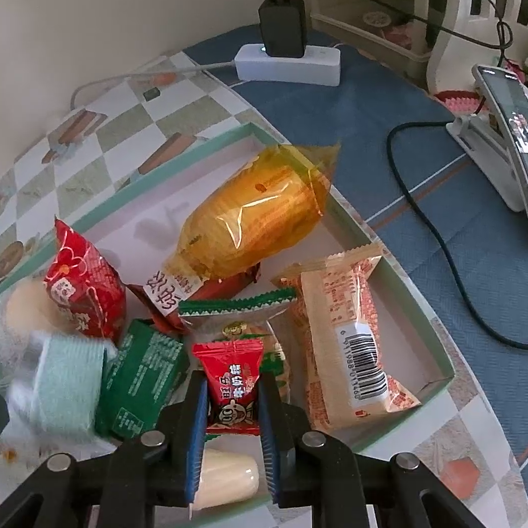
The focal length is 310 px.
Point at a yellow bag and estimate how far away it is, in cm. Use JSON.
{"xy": [254, 221], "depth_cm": 14.0}
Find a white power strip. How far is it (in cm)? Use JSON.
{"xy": [289, 63], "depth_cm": 24.9}
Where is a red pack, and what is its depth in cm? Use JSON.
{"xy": [85, 286], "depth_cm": 16.2}
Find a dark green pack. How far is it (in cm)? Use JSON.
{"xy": [143, 382], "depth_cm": 16.7}
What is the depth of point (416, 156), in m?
0.21
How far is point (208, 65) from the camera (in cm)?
29.5
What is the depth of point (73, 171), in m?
0.30
